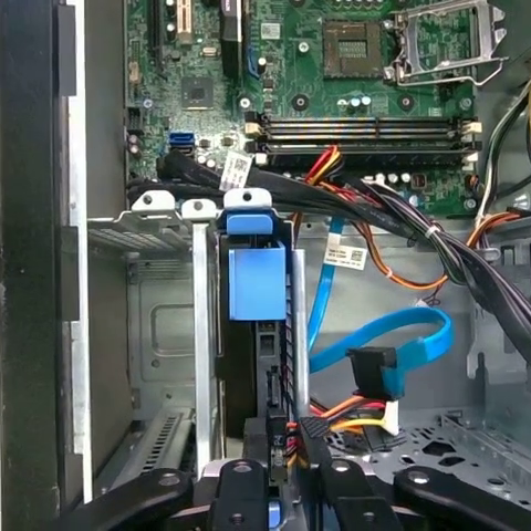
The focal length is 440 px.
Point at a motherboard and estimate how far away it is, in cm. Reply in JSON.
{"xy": [346, 66], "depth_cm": 30.8}
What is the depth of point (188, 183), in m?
0.251
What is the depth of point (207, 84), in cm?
30.4
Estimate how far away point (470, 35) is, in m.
0.304
